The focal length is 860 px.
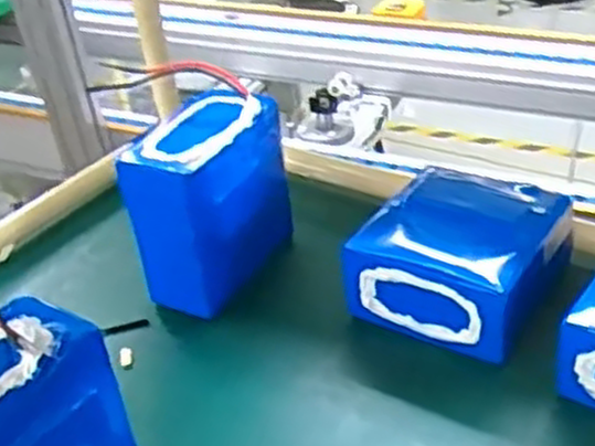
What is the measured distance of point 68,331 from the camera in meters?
0.544

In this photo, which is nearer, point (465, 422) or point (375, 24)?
point (465, 422)

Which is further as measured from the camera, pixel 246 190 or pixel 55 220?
pixel 55 220

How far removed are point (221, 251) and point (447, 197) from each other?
195mm

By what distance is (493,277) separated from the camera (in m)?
0.638

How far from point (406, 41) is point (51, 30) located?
2.414 ft

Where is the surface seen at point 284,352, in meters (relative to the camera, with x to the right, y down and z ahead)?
(-0.011, 0.107, 0.713)

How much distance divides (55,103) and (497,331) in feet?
2.992

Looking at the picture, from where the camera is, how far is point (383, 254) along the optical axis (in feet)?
2.262

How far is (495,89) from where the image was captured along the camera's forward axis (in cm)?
163.6

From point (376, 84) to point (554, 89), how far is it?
34.5cm

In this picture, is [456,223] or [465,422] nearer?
[465,422]

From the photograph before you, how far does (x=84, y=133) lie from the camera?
137.5 cm

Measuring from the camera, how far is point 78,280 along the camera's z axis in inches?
33.93

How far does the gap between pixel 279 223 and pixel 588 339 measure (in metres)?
0.320

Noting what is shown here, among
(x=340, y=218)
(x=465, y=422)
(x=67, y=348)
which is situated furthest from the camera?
(x=340, y=218)

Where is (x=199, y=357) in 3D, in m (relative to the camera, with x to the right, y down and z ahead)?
(-0.082, 0.112, 0.725)

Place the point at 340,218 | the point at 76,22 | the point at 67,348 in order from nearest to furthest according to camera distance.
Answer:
the point at 67,348 < the point at 340,218 < the point at 76,22

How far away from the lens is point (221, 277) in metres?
0.735

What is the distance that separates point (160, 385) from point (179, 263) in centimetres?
10.2

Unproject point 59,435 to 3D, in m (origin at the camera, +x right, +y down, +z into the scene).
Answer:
(-0.139, 0.124, 0.510)

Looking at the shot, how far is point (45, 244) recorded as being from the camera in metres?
0.891

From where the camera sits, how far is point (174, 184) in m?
0.683
